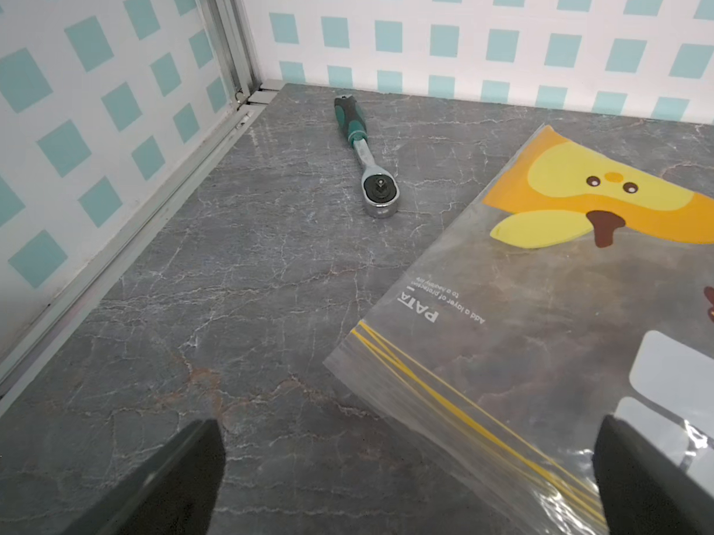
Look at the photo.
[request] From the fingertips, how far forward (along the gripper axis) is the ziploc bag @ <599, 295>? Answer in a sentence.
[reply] Measured along the approach axis, the fingertips are short of the ziploc bag by 12.6 cm.
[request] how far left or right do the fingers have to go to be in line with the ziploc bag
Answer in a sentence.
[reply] Seen from the wrist camera, the ziploc bag is offset from the fingertips by 11.5 cm to the right.
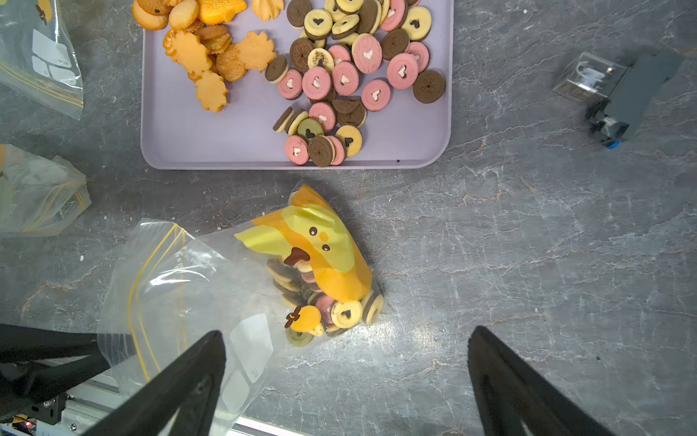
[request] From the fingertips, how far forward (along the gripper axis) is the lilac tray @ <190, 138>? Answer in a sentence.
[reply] Measured along the approach axis, the fingertips are short of the lilac tray by 26.1 cm.
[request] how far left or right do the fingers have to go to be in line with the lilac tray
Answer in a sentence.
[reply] Seen from the wrist camera, the lilac tray is offset from the fingertips by 20.3 cm to the left.
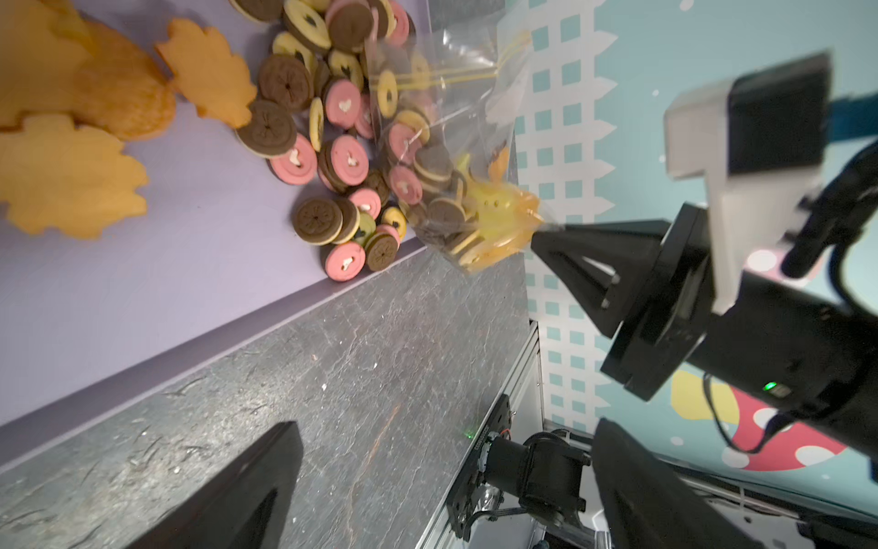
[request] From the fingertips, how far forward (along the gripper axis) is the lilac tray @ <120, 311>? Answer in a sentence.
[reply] Measured along the approach axis, the fingertips are short of the lilac tray by 5.1 cm.
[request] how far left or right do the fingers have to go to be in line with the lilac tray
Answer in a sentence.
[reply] Seen from the wrist camera, the lilac tray is offset from the fingertips by 14.3 cm to the left.
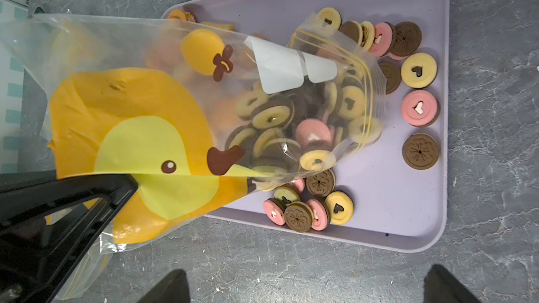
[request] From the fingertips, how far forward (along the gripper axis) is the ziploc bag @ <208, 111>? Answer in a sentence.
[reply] Measured along the approach axis, the fingertips are short of the ziploc bag @ <208, 111> by 8.8 cm.
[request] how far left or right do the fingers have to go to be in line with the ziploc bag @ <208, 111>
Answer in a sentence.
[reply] Seen from the wrist camera, the ziploc bag @ <208, 111> is offset from the fingertips by 5.9 cm to the left.
